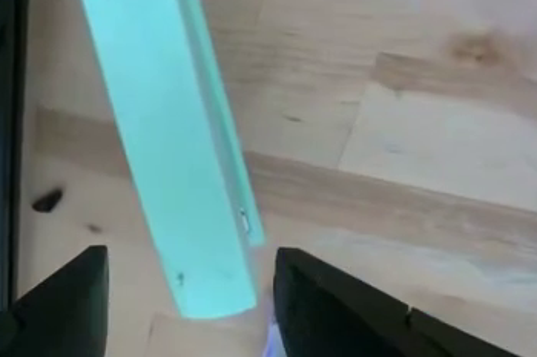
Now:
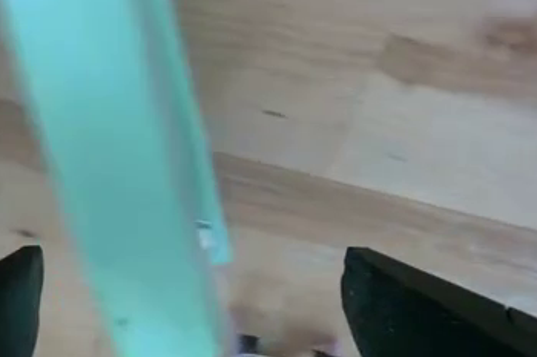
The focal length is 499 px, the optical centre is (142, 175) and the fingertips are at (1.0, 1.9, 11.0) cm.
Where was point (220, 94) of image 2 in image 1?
[249, 105]
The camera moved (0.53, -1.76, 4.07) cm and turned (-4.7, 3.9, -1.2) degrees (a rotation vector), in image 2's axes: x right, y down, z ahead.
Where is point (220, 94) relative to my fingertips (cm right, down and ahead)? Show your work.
In image 1: (249, 105)
Lens distortion: small
With the camera's turn undone = (249, 105) rotated by (4.7, -3.9, 1.2) degrees = (217, 66)
Disparity in y = 66 - 94 = -28 px
Pixels from centre = 66 - 175 = -109 px
Depth = (focal length · move down - pixels from centre · move ahead) / disparity = (499 · (-1.76) - (-109) · 4.07) / (-28) = (-878.24 - (-443.63)) / (-28) = -434.61 / (-28) = 15.5 cm
Right of the camera = (x - centre x) · depth / focal length = (220 - 142) · 15.5 / 499 = 2.4 cm
Down from the camera = (y - centre y) · depth / focal length = (94 - 175) · 15.5 / 499 = -2.5 cm
Offset = (right, down, depth) - fingertips = (2.4, -2.5, 15.5) - (1.0, 1.9, 11.0) = (1.4, -4.4, 4.5) cm
Would the fingertips close on that exact spot? no
